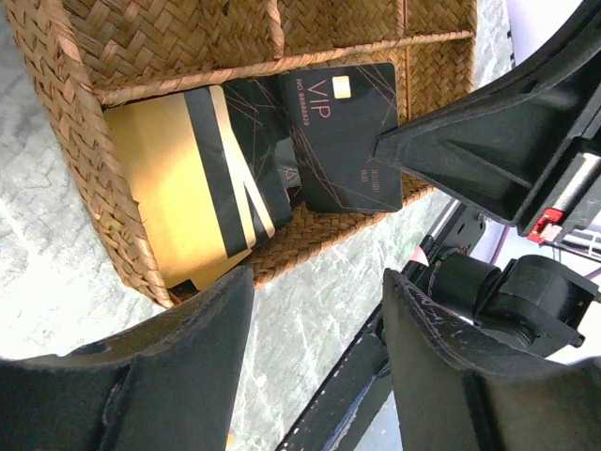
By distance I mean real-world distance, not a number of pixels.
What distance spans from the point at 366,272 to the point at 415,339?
28.7 centimetres

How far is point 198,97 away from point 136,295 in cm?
11.9

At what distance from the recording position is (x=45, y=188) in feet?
0.636

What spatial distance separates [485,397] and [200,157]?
166 mm

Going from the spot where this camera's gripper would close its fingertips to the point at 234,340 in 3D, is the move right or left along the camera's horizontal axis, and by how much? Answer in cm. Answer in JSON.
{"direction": "left", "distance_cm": 2.6}

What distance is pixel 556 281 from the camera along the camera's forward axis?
1.116ft

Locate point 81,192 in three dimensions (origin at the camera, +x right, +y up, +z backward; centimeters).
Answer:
(-9.7, 1.5, -18.7)

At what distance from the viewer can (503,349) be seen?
0.242 ft

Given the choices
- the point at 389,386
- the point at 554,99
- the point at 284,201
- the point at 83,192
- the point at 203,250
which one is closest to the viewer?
the point at 554,99

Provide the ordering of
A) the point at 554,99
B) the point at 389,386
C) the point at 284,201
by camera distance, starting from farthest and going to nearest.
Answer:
1. the point at 389,386
2. the point at 284,201
3. the point at 554,99

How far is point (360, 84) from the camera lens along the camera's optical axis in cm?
20.3

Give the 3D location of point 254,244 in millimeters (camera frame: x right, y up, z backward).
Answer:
(-24, -11, -225)

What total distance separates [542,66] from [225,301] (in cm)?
16.7

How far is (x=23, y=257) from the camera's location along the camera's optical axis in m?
0.196

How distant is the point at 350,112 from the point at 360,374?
0.291 meters

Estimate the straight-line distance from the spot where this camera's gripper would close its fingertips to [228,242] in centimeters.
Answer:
7.9

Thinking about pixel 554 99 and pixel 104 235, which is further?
pixel 104 235

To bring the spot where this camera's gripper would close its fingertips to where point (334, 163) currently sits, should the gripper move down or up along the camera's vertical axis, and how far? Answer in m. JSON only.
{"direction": "up", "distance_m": 0.053}

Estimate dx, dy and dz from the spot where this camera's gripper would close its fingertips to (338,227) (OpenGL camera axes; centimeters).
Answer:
(1.7, 1.7, -9.5)

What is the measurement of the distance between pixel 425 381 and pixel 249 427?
11.39 inches

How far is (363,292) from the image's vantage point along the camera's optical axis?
14.83 inches

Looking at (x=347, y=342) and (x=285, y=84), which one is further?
(x=347, y=342)

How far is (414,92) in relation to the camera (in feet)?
1.086

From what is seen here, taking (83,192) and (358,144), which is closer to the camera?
(83,192)

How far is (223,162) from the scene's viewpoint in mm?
199

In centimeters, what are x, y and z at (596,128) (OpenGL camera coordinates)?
(12.2, 4.0, -15.7)

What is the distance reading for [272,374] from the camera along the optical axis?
326mm
